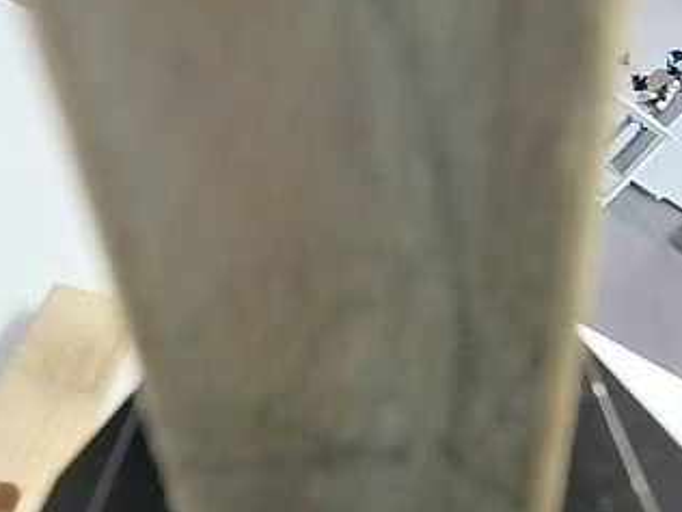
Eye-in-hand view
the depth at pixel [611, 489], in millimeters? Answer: It's roughly 61 mm from the lens.
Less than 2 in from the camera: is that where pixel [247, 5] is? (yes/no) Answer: Yes.
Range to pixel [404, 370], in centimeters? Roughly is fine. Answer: 5 cm.
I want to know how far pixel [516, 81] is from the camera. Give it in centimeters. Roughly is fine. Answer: Its depth is about 4 cm.
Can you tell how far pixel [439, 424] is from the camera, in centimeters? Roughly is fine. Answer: 5 cm or so.
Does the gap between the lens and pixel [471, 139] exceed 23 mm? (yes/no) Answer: Yes.
